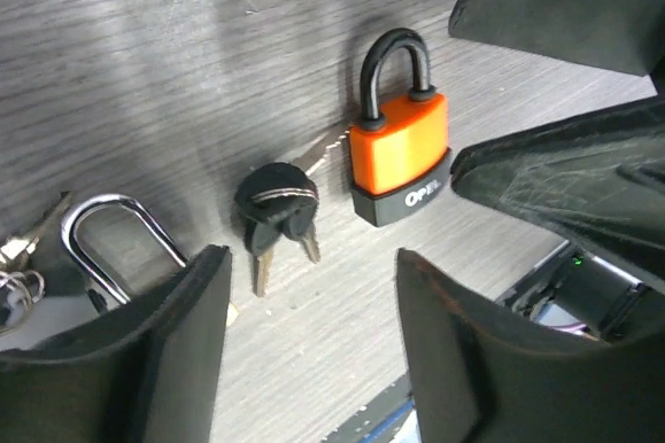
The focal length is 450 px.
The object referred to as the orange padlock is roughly seventy-three millimetres long.
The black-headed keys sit one hundred forty-two millimetres from the camera.
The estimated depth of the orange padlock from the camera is one hundred sixty-nine millimetres.
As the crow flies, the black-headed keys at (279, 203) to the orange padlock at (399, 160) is fifty-two millimetres.
